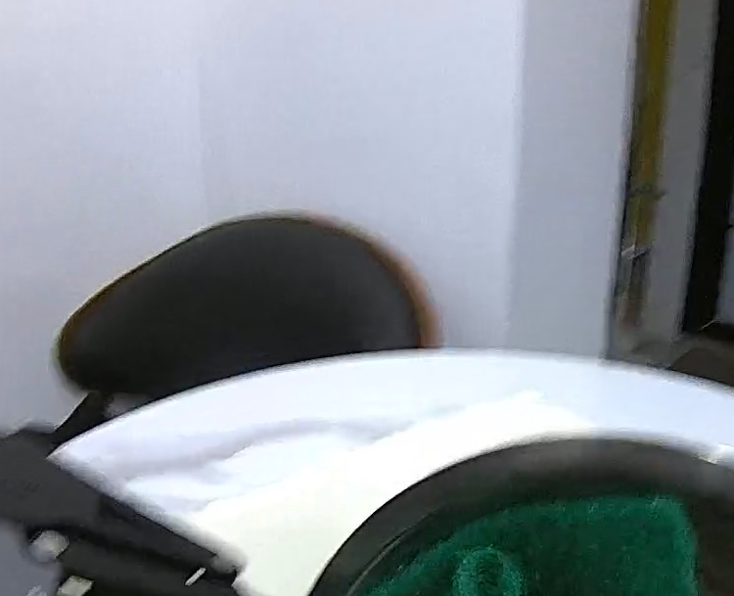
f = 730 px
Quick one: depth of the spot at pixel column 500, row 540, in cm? 12.6 cm.
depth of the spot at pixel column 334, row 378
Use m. 0.461 m.
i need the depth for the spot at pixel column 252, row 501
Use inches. 13.2 in.
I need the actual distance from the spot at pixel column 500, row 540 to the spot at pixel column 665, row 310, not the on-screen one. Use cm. 221.4 cm.
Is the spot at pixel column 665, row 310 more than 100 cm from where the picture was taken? Yes.
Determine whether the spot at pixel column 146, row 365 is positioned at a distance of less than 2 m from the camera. Yes.
